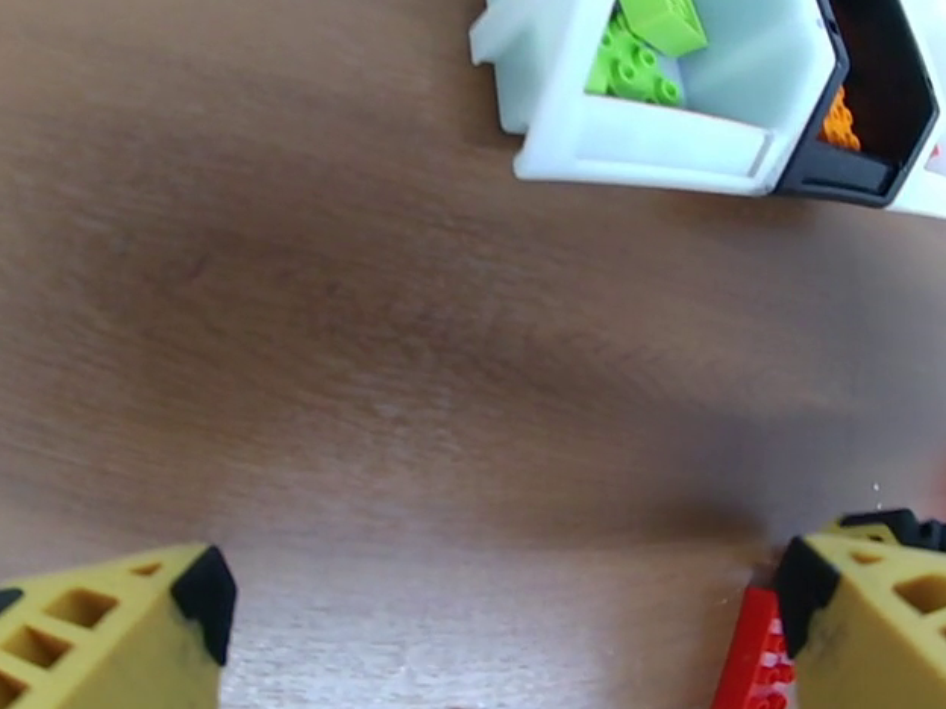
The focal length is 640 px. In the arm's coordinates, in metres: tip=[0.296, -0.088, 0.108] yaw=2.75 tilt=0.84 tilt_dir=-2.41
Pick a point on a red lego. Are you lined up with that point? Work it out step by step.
Red lego: at (755, 671)
Spot straight below the gripper: (349, 524)
Offset right in the picture ≈ 0.168 m
Offset up in the picture ≈ -0.082 m
Picture right, in the arm's axes = (cos(yaw), sin(yaw)) = (cos(2.75), sin(2.75)) = (-0.924, 0.382)
Picture up, in the arm's axes = (-sin(yaw), cos(yaw)) = (-0.382, -0.924)
Move = offset right × picture right + offset up × picture up = 0.168 × (-0.924, 0.382) + (-0.082) × (-0.382, -0.924) = (-0.124, 0.140) m
New position = tip + move = (0.296, -0.088) + (-0.124, 0.140) = (0.172, 0.052) m
Length of the move = √((-0.124)² + 0.140²) = 0.187 m
Lined up (within 0.02 m)? 0.187 ≥ 0.02, so no
